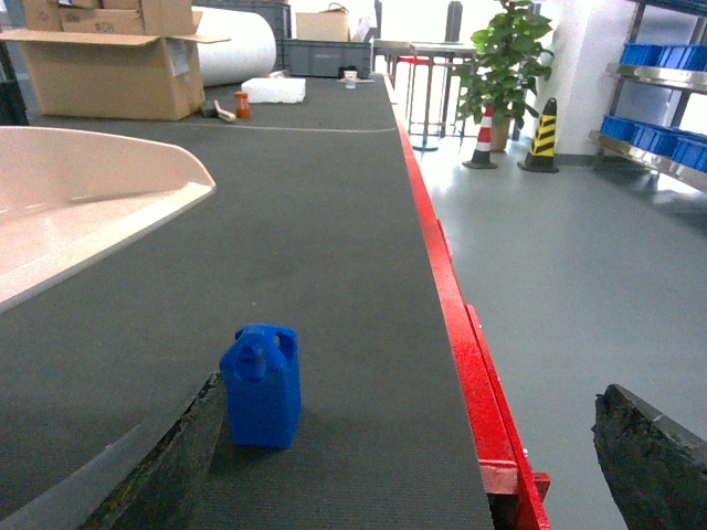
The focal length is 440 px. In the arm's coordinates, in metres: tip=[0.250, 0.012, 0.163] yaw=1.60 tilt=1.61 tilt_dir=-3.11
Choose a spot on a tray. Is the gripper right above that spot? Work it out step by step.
Tray: pixel (99, 188)
Going straight down, the gripper lands: below the picture
Gap right in the picture ≈ -0.209 m
Gap up in the picture ≈ 0.241 m
Picture right, in the arm's axes = (cos(yaw), sin(yaw)) = (cos(1.60), sin(1.60)) = (-0.029, 1.000)
Picture up, in the arm's axes = (-sin(yaw), cos(yaw)) = (-1.000, -0.029)
Move = gap right · picture right + gap up · picture up = -0.209 · (-0.029, 1.000) + 0.241 · (-1.000, -0.029) = (-0.235, -0.216) m
New position = tip + move = (0.250, 0.012) + (-0.235, -0.216) = (0.015, -0.204) m
Distance to move = √((-0.235)² + (-0.216)²) = 0.319 m
Lined up (within 0.02 m)? 0.319 ≥ 0.02, so no
